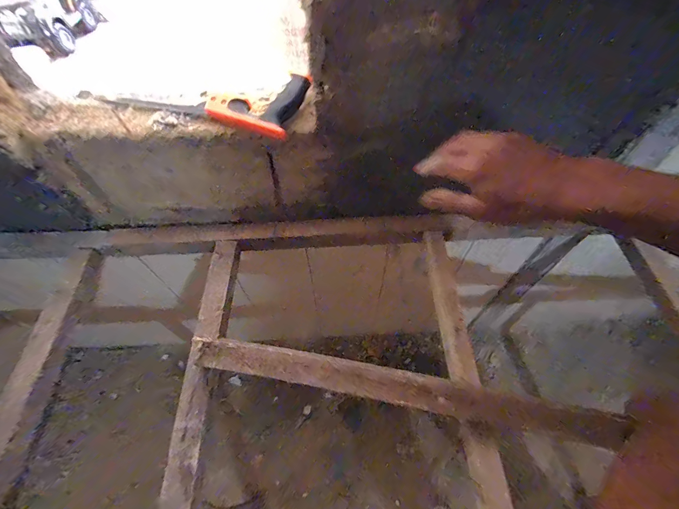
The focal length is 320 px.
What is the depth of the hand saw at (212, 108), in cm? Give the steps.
Opposite edges: (100, 101), (310, 77)
Physical size ≈ 35.4 cm
Size in the image = √((310 − 100)² + (101 − 77)²) = 211 px
Depth = focal length × physical size / size in the image = 320 × 35.4 / 211 = 53.7 cm
